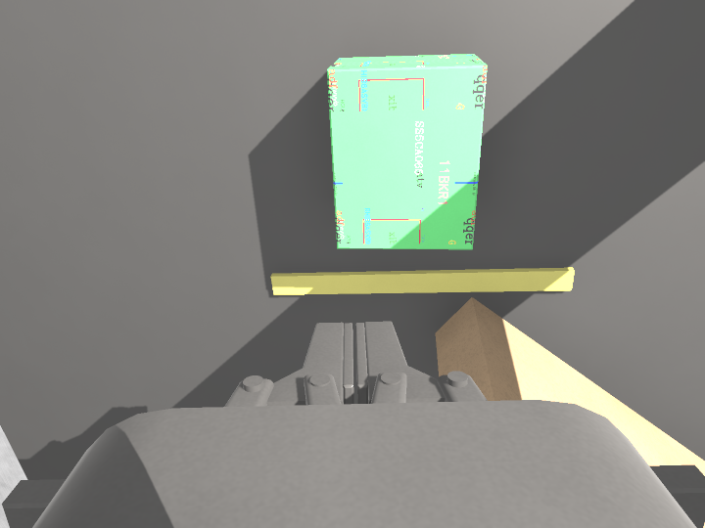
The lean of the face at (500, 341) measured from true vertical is 0°.
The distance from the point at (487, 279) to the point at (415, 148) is 11.2 centimetres.
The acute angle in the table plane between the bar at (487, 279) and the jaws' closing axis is 3°.
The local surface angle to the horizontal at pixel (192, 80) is 0°.
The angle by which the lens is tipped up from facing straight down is 28°.
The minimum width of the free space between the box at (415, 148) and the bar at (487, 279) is 3.7 centimetres.
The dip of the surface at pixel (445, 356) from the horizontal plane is 90°.
